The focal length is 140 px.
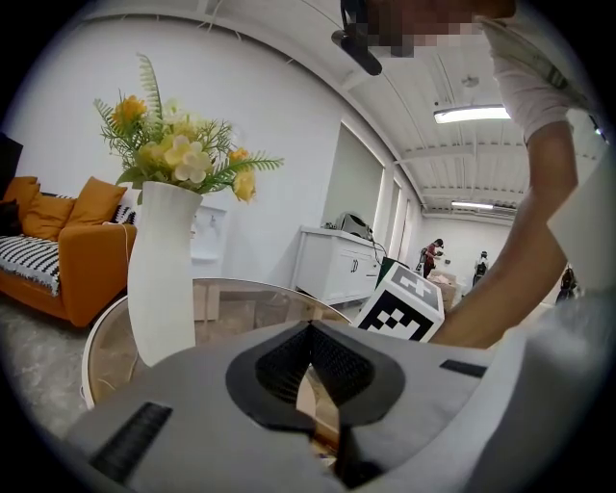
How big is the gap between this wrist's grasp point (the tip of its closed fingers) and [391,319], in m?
0.066

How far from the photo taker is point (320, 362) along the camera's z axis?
3.24 inches

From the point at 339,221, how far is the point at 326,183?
1.665ft

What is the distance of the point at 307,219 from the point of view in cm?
157.4

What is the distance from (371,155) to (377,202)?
915 mm

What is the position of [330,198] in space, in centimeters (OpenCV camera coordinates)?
(28.6, -62.1, 184.9)

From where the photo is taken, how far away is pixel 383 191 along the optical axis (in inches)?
105.99

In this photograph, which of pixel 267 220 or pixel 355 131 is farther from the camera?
pixel 355 131

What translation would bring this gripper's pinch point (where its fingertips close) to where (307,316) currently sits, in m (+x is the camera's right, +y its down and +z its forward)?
(-0.013, 0.221, 0.422)

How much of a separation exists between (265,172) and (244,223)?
1.651ft

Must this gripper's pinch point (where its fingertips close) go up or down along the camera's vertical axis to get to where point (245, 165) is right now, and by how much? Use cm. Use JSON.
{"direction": "up", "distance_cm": 14.9}

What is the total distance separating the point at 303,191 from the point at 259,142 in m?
0.654

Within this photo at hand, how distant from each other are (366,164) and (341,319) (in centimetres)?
264.7

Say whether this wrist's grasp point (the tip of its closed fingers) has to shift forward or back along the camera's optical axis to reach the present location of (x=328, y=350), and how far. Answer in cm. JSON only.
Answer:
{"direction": "back", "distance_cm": 3.3}

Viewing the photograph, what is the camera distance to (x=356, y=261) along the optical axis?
4.582 feet

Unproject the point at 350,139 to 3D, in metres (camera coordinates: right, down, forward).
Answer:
(0.666, -1.701, 1.959)

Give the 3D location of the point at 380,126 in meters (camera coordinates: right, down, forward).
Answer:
(1.285, -2.142, 2.012)

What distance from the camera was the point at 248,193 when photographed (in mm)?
167

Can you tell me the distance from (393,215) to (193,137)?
3.857m

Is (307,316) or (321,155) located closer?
(307,316)

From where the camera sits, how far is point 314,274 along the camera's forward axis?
4.310 ft

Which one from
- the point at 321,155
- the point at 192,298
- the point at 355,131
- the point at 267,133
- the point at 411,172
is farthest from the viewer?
the point at 411,172

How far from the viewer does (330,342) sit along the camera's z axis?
0.253 ft

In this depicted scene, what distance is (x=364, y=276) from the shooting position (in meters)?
1.553

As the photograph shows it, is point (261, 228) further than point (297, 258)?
No

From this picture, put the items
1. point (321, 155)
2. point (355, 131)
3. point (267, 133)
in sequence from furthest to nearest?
point (355, 131) → point (321, 155) → point (267, 133)

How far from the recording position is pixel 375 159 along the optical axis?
8.058 feet
